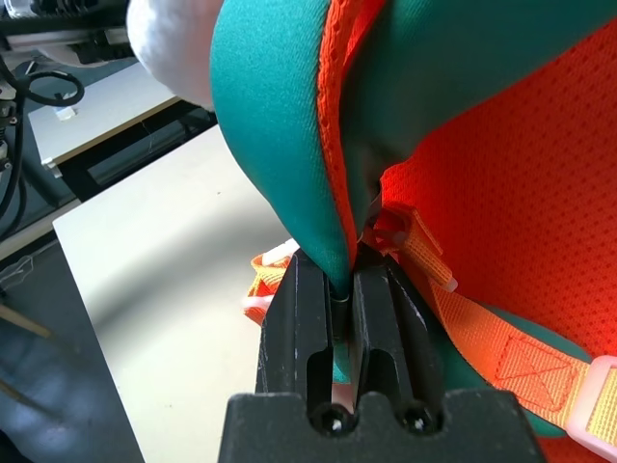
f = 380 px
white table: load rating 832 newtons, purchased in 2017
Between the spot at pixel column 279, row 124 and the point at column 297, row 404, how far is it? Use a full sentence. Measured in 3D, the distance from the point at column 297, row 404 to the spot at pixel column 279, row 124 is 2.2 in.
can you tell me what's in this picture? a black gripper is pinching the edge of a teal and orange-red fabric item with orange straps, above a white table with more equipment and a dark floor in the background.
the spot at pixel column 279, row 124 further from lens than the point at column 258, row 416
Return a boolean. True
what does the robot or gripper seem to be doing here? gripping a fabric item
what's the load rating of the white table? the white table's load rating is 832 newtons.
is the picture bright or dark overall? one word bright
